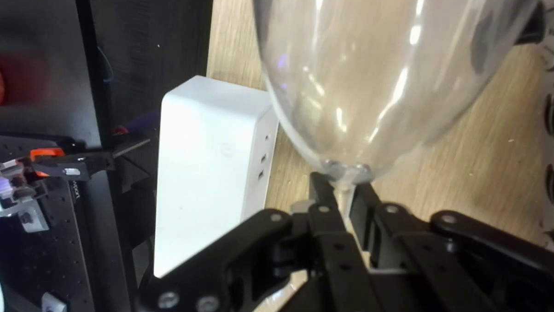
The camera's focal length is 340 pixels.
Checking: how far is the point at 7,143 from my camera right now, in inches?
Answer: 14.4
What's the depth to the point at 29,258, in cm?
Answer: 40.9
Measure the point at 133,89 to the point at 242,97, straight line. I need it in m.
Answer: 1.232
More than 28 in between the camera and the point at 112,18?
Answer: yes
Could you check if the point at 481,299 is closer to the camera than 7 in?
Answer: yes
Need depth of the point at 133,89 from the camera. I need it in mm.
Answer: 1341
